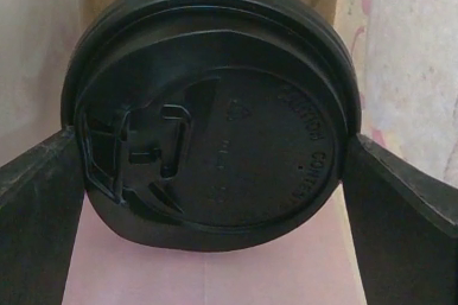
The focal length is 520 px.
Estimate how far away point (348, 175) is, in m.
0.14
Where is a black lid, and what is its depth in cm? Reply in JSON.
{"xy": [210, 99], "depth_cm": 13.1}
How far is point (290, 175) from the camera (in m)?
0.14
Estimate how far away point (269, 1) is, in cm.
13.0
